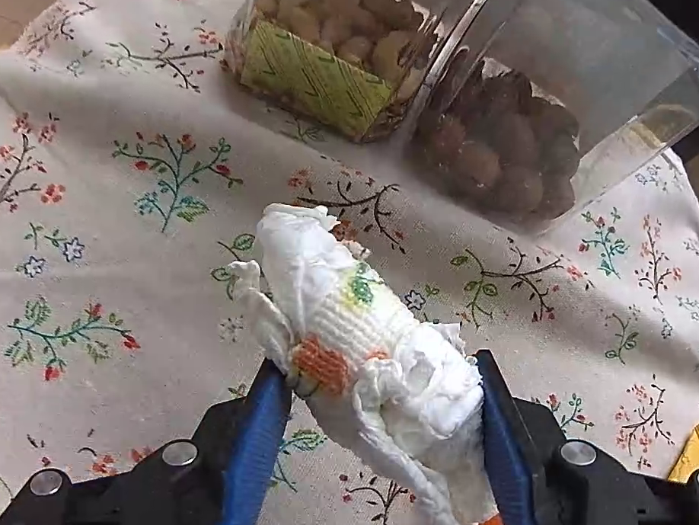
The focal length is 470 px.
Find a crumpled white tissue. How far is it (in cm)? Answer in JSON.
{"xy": [366, 353], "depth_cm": 9.8}
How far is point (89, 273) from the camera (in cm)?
15.3
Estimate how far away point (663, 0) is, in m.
0.110
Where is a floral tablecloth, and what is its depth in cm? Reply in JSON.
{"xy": [9, 278], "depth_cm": 13.9}
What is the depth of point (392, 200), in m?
0.195
